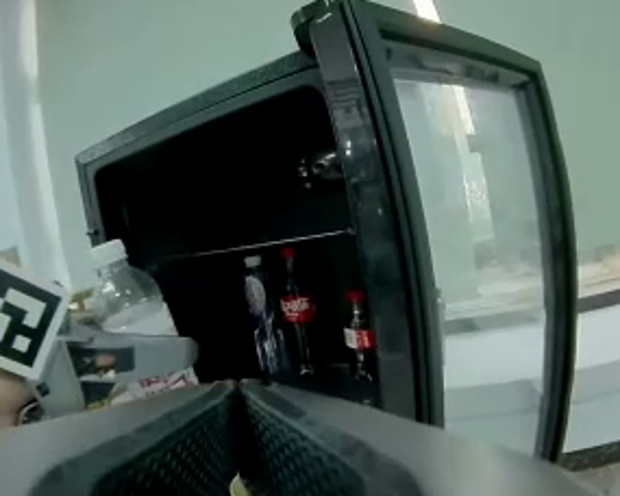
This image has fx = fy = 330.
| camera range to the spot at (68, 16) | 116 cm |
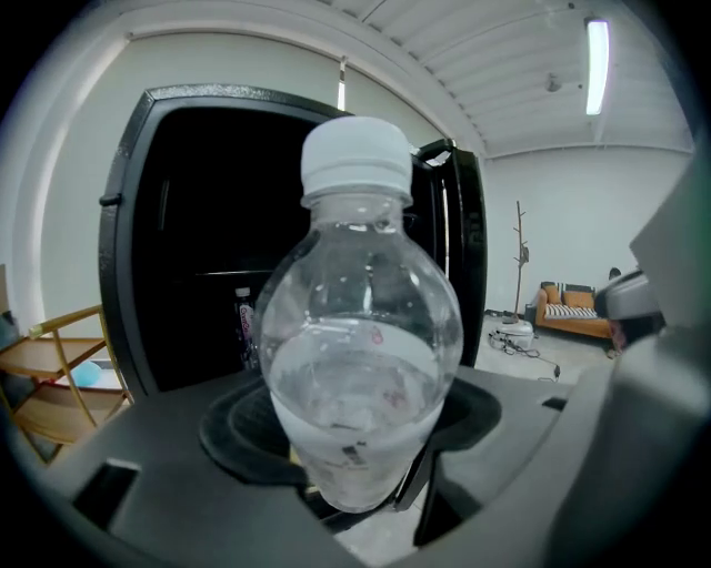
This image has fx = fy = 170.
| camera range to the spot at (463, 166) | 19 cm |
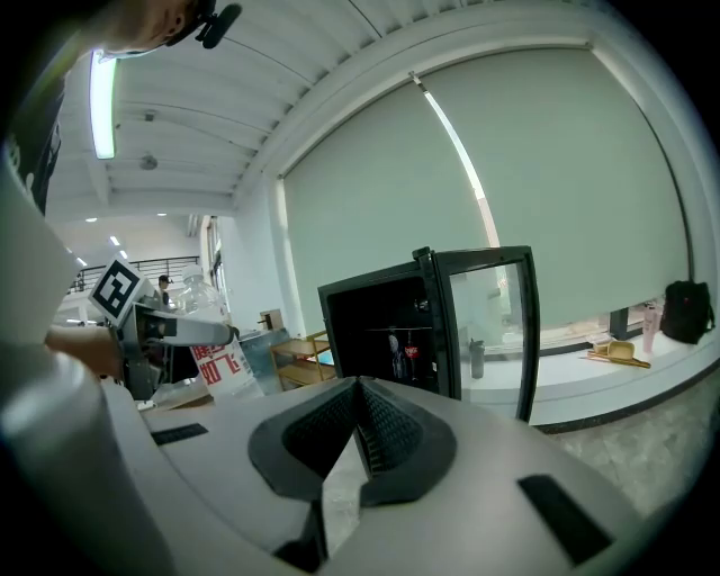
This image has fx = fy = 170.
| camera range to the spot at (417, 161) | 99 cm |
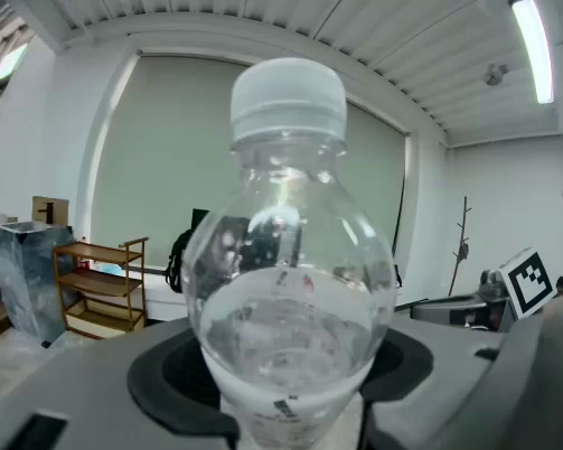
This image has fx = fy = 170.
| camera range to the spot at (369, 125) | 192 cm |
